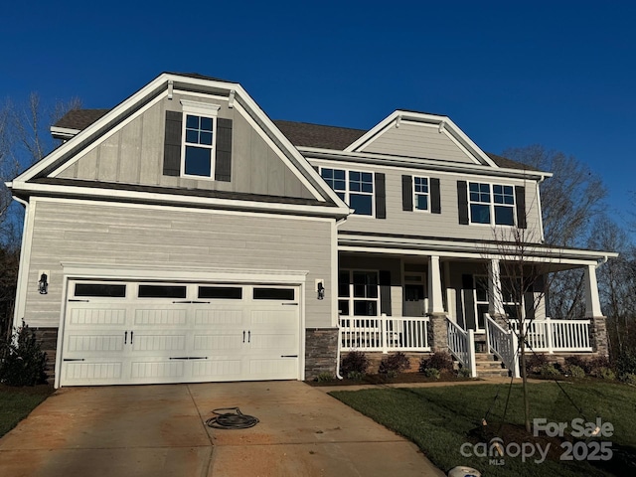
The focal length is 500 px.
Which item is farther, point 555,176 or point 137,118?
point 555,176

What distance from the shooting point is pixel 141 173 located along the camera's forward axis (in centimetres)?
1138

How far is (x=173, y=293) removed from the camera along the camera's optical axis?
35.9ft

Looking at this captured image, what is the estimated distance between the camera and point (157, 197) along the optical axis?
431 inches

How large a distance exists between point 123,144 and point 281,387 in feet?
21.2

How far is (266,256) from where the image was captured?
38.5ft

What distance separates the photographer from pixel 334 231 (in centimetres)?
1243

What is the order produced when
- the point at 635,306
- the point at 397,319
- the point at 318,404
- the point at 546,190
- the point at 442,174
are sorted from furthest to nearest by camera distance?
the point at 546,190, the point at 635,306, the point at 442,174, the point at 397,319, the point at 318,404

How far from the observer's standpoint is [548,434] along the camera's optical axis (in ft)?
21.9

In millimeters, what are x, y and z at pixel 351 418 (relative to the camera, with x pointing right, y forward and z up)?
(504, 7609, -2732)

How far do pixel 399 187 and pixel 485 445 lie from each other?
11.5 m

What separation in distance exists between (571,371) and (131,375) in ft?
37.0

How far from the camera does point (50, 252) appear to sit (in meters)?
10.2

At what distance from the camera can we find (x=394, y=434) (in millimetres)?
6738

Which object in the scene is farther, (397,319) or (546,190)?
(546,190)

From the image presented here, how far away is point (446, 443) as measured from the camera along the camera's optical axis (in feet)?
20.3

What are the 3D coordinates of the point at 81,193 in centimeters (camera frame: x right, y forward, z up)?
(-492, 1048, 94)

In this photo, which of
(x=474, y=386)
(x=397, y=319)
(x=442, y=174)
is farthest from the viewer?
(x=442, y=174)

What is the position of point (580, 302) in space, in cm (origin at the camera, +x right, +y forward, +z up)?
(1636, 3127, -399)

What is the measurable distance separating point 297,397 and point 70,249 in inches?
218

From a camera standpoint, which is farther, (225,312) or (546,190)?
(546,190)

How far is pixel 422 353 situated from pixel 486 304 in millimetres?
4414

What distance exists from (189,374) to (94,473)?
5.88m
